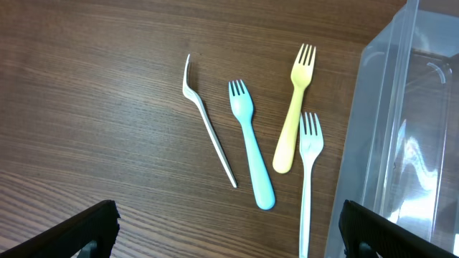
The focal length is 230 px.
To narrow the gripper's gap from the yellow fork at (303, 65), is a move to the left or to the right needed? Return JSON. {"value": "right"}
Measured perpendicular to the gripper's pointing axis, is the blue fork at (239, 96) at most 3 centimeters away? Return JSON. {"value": true}
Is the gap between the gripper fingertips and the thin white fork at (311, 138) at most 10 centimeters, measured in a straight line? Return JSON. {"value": false}
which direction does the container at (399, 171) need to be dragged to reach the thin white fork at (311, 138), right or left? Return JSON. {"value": "left"}
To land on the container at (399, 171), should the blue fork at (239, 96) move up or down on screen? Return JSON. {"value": "down"}
